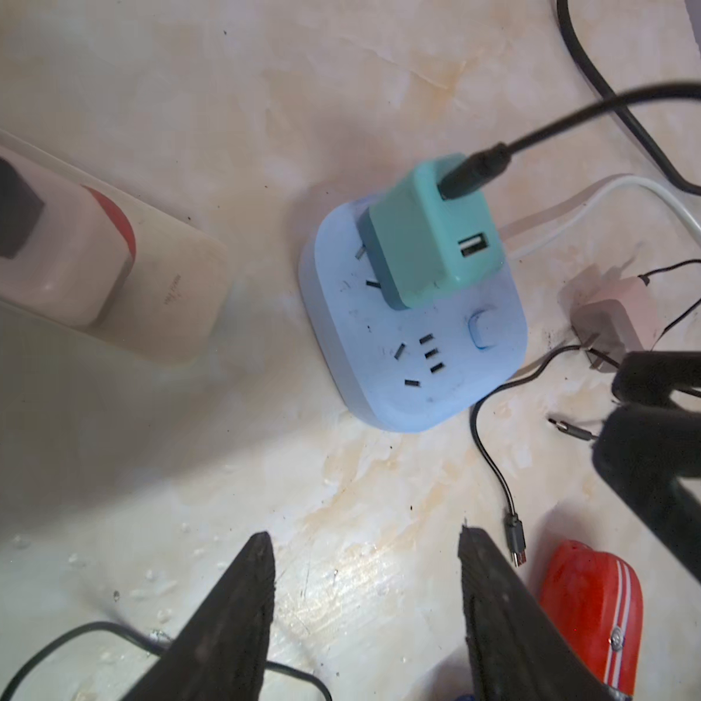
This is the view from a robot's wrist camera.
The blue socket block at (403, 380) fixed: must the gripper move left to align with it? (Y/N)
Answer:
N
To place the blue socket block at (403, 380) at the teal charger, would a person move it down or up in the picture?
Answer:
up
For the gripper to distance itself from the teal charger, does it need to move left or right?
Answer:
left
